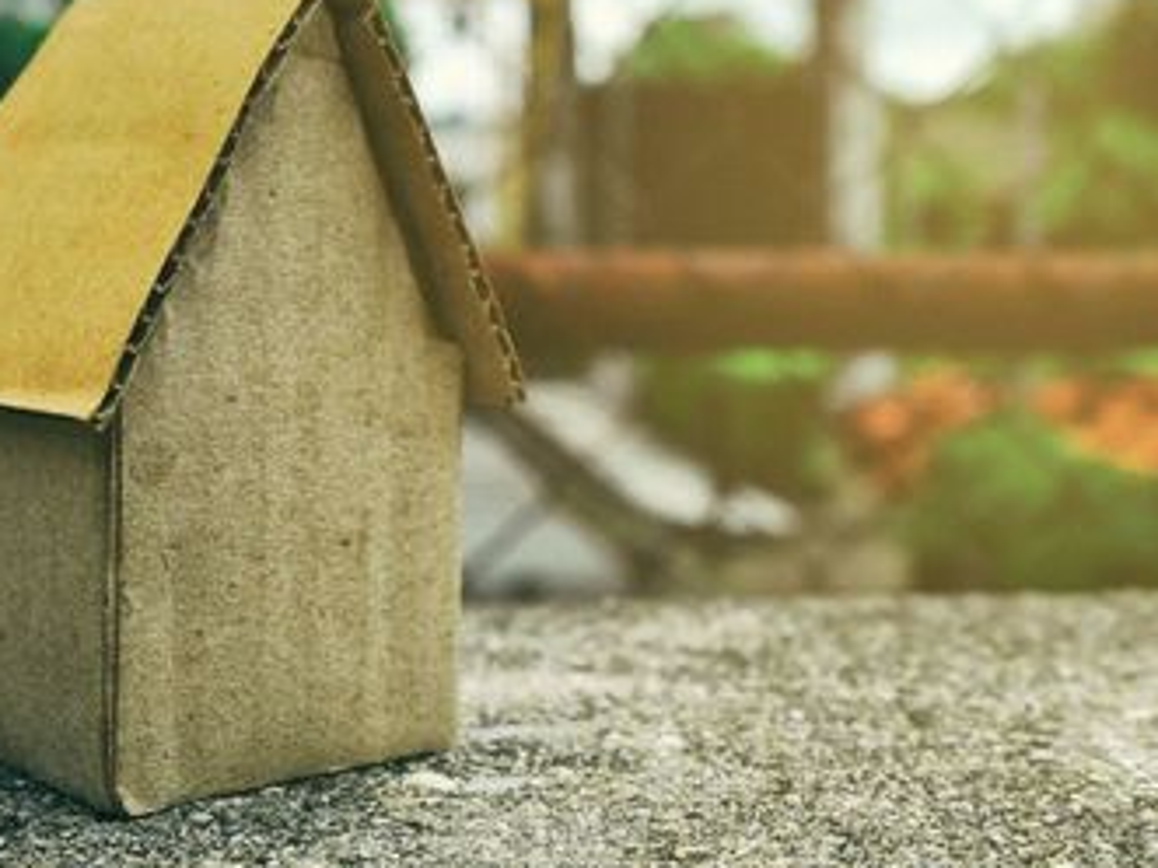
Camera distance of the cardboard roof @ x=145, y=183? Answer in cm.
35.5 centimeters
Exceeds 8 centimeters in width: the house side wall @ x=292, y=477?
No
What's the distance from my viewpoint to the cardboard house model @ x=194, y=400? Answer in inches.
13.9 inches
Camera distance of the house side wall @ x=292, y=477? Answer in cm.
36.5 centimeters
